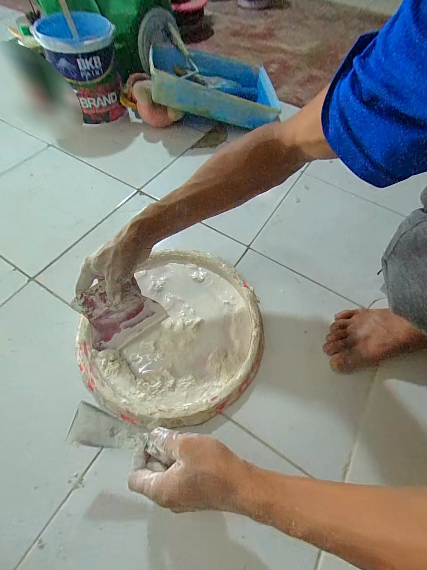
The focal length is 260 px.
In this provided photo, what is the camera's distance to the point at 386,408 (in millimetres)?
417

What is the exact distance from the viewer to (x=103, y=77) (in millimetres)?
650

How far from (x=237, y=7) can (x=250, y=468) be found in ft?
7.252

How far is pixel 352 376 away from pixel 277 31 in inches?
64.74

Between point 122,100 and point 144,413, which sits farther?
point 122,100

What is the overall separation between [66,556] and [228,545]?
196 mm

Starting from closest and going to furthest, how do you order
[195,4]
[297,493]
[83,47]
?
[297,493] → [83,47] → [195,4]

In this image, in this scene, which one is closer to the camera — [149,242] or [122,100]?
[149,242]

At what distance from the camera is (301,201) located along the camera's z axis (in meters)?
0.635

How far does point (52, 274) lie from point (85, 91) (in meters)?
0.504

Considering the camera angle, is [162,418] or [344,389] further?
[344,389]

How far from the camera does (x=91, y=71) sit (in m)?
0.632

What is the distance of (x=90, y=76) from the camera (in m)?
0.647

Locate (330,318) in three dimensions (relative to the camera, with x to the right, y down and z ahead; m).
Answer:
(0.216, 0.063, 0.481)

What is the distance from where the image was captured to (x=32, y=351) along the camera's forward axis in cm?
42.0

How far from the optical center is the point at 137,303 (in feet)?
1.383

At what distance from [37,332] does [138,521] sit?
0.323m

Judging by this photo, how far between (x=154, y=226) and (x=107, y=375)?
9.48 inches

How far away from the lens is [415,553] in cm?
17.9

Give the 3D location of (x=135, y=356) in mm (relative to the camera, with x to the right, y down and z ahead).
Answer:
(-128, 117, 412)

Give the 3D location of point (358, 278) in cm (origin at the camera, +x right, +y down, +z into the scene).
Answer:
(29.7, -1.3, 53.1)

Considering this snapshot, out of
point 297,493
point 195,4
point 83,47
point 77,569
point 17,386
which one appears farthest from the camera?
point 195,4

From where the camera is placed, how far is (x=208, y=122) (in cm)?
72.5
